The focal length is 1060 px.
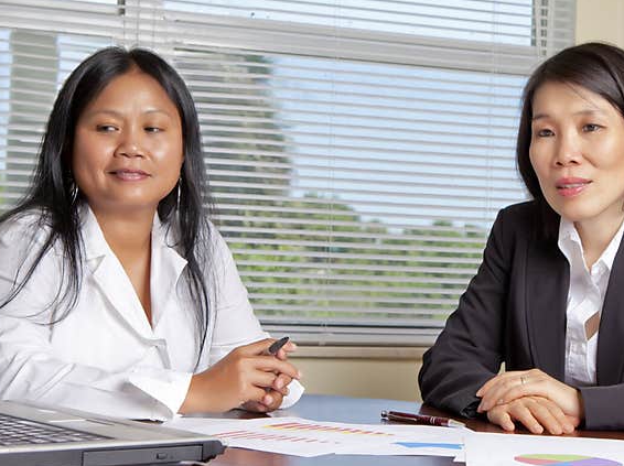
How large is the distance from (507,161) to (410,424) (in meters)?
1.91

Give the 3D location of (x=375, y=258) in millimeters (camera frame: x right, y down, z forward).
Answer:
(188, 75, 3132)

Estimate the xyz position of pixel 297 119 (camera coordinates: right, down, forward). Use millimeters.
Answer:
(-43, -331, 3100)

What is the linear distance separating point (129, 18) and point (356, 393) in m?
1.25

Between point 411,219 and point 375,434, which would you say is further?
point 411,219

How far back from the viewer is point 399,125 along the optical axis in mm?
3186

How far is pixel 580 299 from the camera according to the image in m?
1.96

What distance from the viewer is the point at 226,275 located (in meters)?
2.15

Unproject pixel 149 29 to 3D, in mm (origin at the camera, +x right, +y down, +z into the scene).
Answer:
(-457, -574, 3011)

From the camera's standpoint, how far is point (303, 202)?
310 cm

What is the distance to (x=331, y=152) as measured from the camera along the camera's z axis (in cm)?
313

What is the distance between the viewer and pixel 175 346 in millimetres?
1967

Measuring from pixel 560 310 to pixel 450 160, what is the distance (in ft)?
4.37

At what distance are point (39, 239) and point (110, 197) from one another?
177mm

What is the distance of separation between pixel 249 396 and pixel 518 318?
2.14 ft

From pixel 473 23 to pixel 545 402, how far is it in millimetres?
2029

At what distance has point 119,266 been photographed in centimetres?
194

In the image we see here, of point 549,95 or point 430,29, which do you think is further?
point 430,29

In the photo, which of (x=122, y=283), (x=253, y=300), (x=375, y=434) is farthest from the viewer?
(x=253, y=300)

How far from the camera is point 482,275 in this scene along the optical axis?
2.12 m

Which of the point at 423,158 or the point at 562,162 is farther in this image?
the point at 423,158

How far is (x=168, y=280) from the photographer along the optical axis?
202 cm

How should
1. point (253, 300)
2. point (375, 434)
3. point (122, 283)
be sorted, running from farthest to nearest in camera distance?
point (253, 300) → point (122, 283) → point (375, 434)
